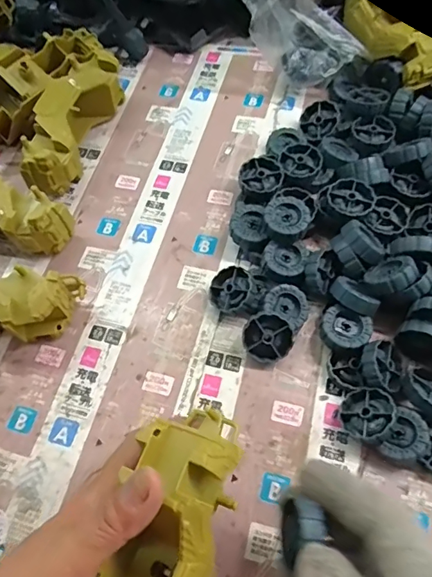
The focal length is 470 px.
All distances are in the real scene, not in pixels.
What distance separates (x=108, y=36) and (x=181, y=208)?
24.4 cm

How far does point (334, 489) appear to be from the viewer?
9.90 inches

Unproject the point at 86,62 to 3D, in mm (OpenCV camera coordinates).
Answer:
(-138, -240, 511)

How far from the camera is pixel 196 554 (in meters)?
0.23

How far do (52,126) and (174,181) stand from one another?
12.3 centimetres

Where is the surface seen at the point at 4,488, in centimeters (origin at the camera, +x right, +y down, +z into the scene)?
(-15.6, 14.7, 33.5)

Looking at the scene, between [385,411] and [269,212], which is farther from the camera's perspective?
[269,212]

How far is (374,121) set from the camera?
47.3 cm

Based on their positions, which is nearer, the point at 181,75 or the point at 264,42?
the point at 264,42

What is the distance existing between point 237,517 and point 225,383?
9.7cm

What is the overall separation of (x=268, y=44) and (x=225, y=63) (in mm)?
74

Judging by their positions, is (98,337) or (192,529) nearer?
(192,529)

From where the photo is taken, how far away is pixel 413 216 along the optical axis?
0.43 m

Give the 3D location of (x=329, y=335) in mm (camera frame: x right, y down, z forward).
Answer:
(87, 36, 364)

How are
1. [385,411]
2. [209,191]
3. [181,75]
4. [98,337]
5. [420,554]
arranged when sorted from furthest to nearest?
[181,75]
[209,191]
[98,337]
[385,411]
[420,554]

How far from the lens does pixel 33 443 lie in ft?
1.15

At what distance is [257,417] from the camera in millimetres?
356

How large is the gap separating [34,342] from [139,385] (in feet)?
0.33

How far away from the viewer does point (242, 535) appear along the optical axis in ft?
1.04

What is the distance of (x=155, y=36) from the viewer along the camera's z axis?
0.58 m

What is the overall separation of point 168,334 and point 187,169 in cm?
18.1

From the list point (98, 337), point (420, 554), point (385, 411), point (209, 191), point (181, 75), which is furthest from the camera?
point (181, 75)

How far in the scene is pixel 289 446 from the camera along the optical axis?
0.35 meters
